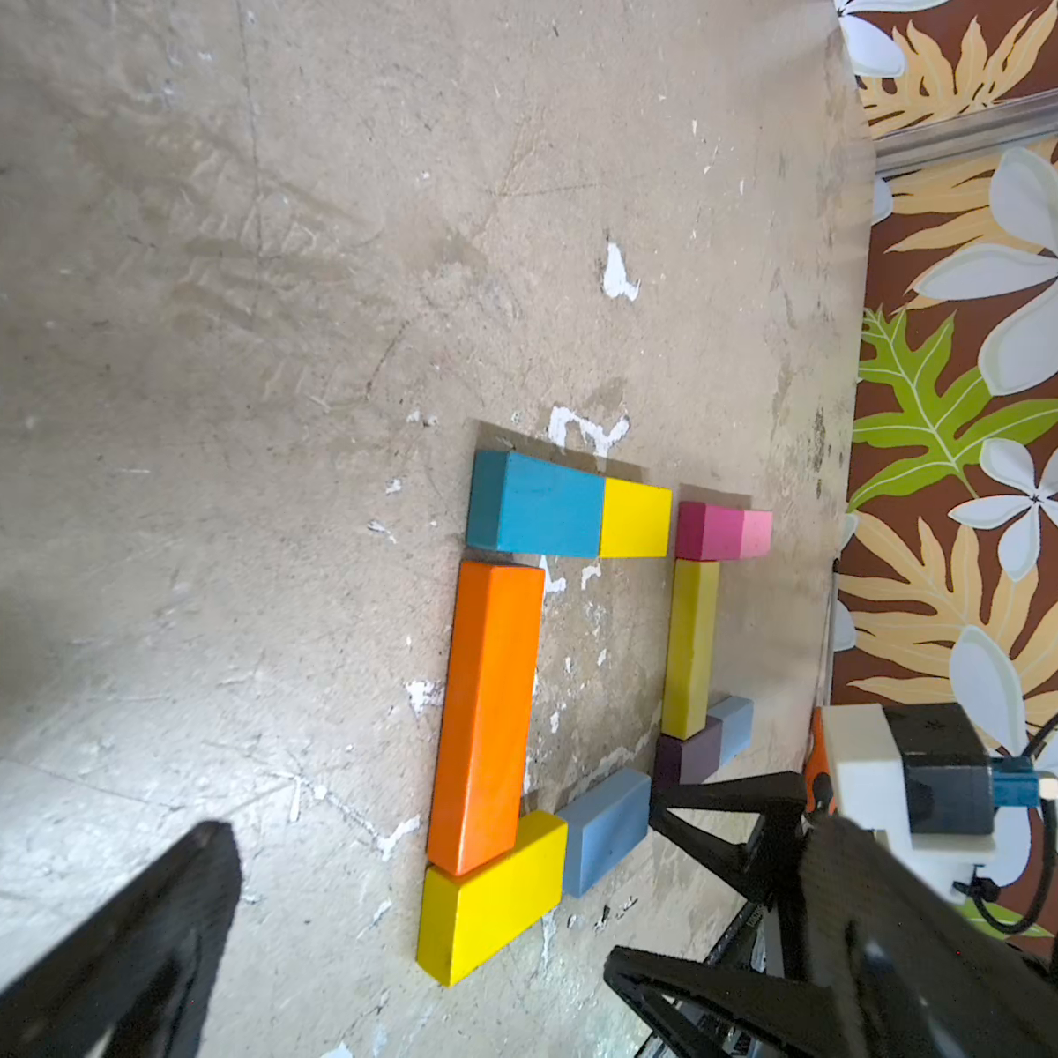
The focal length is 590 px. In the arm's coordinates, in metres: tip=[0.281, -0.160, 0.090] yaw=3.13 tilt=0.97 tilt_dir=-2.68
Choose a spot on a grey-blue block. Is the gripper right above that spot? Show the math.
Grey-blue block: pixel (730, 729)
Going straight down, the gripper lands at: (272, 725)
Offset right in the picture ≈ 0.289 m
Offset up in the picture ≈ -0.098 m
Picture right, in the arm's axes = (cos(yaw), sin(yaw)) = (cos(3.13), sin(3.13)) = (-1.000, 0.012)
Picture up, in the arm's axes = (-sin(yaw), cos(yaw)) = (-0.012, -1.000)
Move = offset right · picture right + offset up · picture up = 0.289 · (-1.000, 0.012) + (-0.098) · (-0.012, -1.000) = (-0.288, 0.101) m
New position = tip + move = (0.281, -0.160) + (-0.288, 0.101) = (-0.007, -0.059) m
Distance to move = √((-0.288)² + 0.101²) = 0.305 m
Lined up (within 0.02 m)? 0.305 ≥ 0.02, so no
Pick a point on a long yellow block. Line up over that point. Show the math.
Long yellow block: pixel (692, 644)
Going straight down, the gripper lands at: (272, 725)
Offset right in the picture ≈ 0.224 m
Offset up in the picture ≈ -0.031 m (measured parallel to the ground, though from here the point appears above the landing spot)
Picture right, in the arm's axes = (cos(yaw), sin(yaw)) = (cos(3.13), sin(3.13)) = (-1.000, 0.012)
Picture up, in the arm's axes = (-sin(yaw), cos(yaw)) = (-0.012, -1.000)
Move = offset right · picture right + offset up · picture up = 0.224 · (-1.000, 0.012) + (-0.031) · (-0.012, -1.000) = (-0.224, 0.034) m
New position = tip + move = (0.281, -0.160) + (-0.224, 0.034) = (0.057, -0.126) m
Distance to move = √((-0.224)² + 0.034²) = 0.227 m
Lined up already (within 0.02 m)? 0.227 ≥ 0.02, so no
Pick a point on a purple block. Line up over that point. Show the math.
Purple block: pixel (682, 763)
Going straight down, the gripper lands at: (272, 725)
Offset right in the picture ≈ 0.217 m
Offset up in the picture ≈ -0.089 m
Picture right, in the arm's axes = (cos(yaw), sin(yaw)) = (cos(3.13), sin(3.13)) = (-1.000, 0.012)
Picture up, in the arm's axes = (-sin(yaw), cos(yaw)) = (-0.012, -1.000)
Move = offset right · picture right + offset up · picture up = 0.217 · (-1.000, 0.012) + (-0.089) · (-0.012, -1.000) = (-0.216, 0.092) m
New position = tip + move = (0.281, -0.160) + (-0.216, 0.092) = (0.065, -0.068) m
Distance to move = √((-0.216)² + 0.092²) = 0.235 m
Lined up already (within 0.02 m)? 0.235 ≥ 0.02, so no
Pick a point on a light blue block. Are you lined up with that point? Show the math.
Light blue block: pixel (602, 829)
Going straight down, the gripper lands at: (272, 725)
Offset right in the picture ≈ 0.136 m
Offset up in the picture ≈ -0.085 m
Picture right, in the arm's axes = (cos(yaw), sin(yaw)) = (cos(3.13), sin(3.13)) = (-1.000, 0.012)
Picture up, in the arm's axes = (-sin(yaw), cos(yaw)) = (-0.012, -1.000)
Move = offset right · picture right + offset up · picture up = 0.136 · (-1.000, 0.012) + (-0.085) · (-0.012, -1.000) = (-0.135, 0.087) m
New position = tip + move = (0.281, -0.160) + (-0.135, 0.087) = (0.146, -0.073) m
Distance to move = √((-0.135)² + 0.087²) = 0.161 m
Lined up (within 0.02 m)? 0.161 ≥ 0.02, so no
